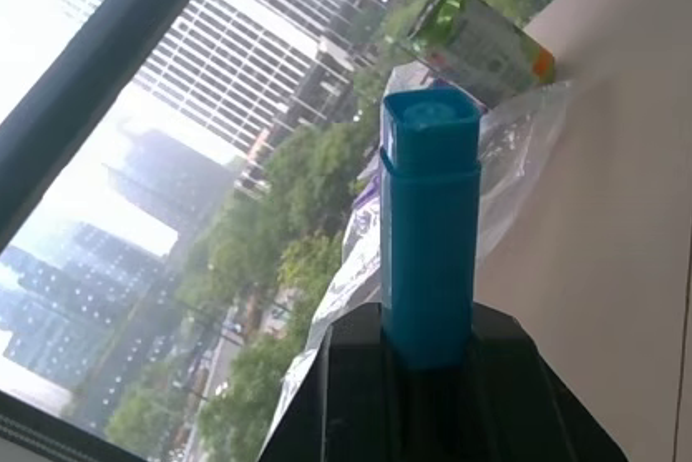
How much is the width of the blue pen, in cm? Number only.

1.1

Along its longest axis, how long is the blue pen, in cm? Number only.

3.4

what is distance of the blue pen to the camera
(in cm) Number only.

7.4

